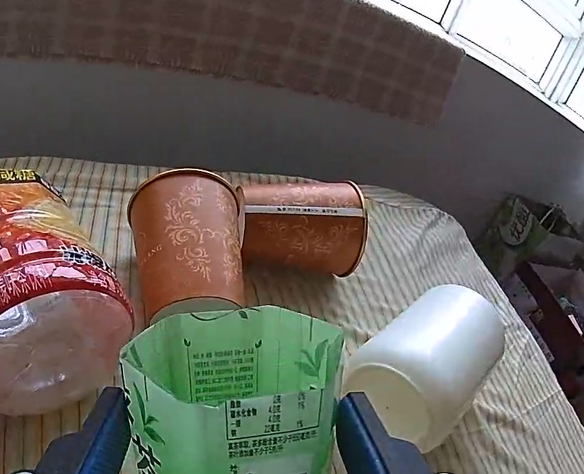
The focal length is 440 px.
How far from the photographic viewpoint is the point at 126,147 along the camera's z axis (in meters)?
0.447

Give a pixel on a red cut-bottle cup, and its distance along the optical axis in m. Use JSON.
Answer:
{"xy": [32, 294], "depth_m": 0.131}

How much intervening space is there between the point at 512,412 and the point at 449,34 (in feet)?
4.636

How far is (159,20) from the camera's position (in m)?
0.379

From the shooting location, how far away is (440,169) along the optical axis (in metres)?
0.655

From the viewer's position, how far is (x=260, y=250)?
29.0 centimetres

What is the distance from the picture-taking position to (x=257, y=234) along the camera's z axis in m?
0.284

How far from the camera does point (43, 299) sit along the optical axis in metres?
0.134

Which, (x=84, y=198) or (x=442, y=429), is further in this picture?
(x=84, y=198)

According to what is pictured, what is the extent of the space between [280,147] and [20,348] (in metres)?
0.426

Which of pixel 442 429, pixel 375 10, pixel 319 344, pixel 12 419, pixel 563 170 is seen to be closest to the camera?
pixel 319 344

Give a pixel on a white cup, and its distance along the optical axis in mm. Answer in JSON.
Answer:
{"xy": [431, 365], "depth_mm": 200}

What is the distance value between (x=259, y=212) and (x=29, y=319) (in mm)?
172

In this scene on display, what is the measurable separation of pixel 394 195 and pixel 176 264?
1.099ft

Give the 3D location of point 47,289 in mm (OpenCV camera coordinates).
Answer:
(-86, 17, 135)

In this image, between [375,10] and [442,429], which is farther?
[375,10]

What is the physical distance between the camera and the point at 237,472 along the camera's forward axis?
0.088 meters

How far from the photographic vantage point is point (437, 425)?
19.5 cm

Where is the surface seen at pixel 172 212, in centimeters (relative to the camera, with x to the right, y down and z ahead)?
(-6.4, -1.4, 23.2)
